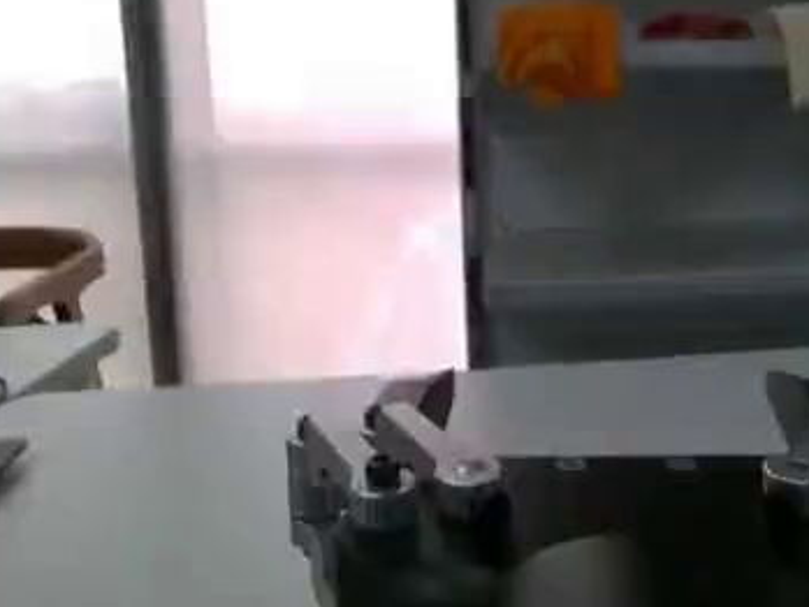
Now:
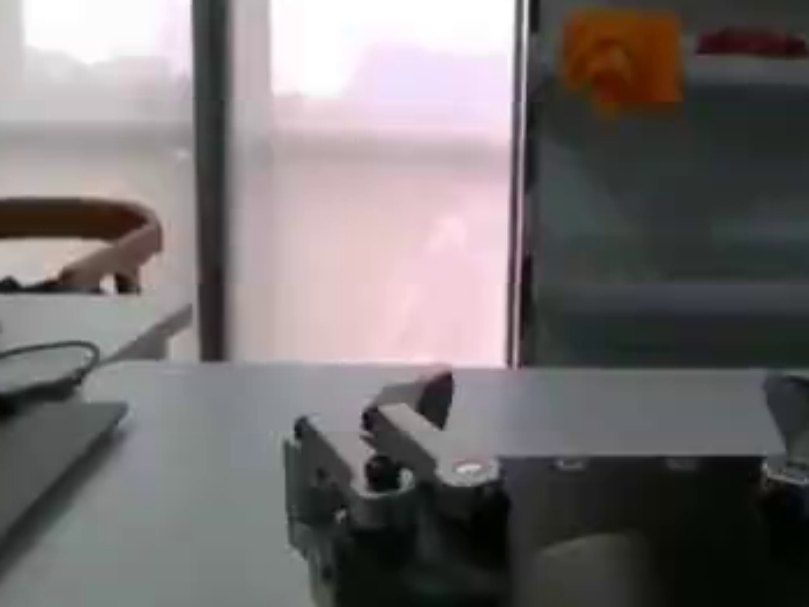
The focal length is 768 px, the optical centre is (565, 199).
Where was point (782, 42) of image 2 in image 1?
[722, 25]
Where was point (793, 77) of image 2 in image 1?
[737, 59]
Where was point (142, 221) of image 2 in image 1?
[81, 246]
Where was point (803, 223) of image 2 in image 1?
[757, 205]
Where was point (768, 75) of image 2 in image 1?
[708, 57]
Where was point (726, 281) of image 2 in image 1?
[680, 268]
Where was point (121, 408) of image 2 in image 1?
[19, 445]
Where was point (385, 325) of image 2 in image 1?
[345, 336]
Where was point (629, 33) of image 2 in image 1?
[565, 23]
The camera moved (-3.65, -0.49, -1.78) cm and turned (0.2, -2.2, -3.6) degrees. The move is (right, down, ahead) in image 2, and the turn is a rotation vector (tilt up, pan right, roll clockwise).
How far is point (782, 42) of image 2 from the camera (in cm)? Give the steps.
Match in image 1: (722, 25)
Lens distortion: small
With the camera's turn undone = (722, 25) rotated by (-0.2, 2.2, 3.6) degrees = (763, 37)
Disparity in x = 763 - 782 = -19 px
Pixels from centre = 763 - 565 = 198 px
Depth = (focal length × move right - pixels from centre × move ahead) / disparity = (768 × (-3.65) - 198 × (-1.78)) / (-19) = (-2803.2 - (-352.44)) / (-19) = -2450.76 / (-19) = 129.0 cm
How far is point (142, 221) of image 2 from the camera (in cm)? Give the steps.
Match in image 1: (81, 246)
Lens distortion: small
With the camera's turn undone = (81, 246) rotated by (-0.2, 2.2, 3.6) degrees = (119, 219)
Disparity in x = 119 - 142 = -23 px
Pixels from centre = 119 - 565 = -446 px
Depth = (focal length × move right - pixels from centre × move ahead) / disparity = (768 × (-3.65) - (-446) × (-1.78)) / (-23) = (-2803.2 - 793.88) / (-23) = -3597.08 / (-23) = 156.4 cm
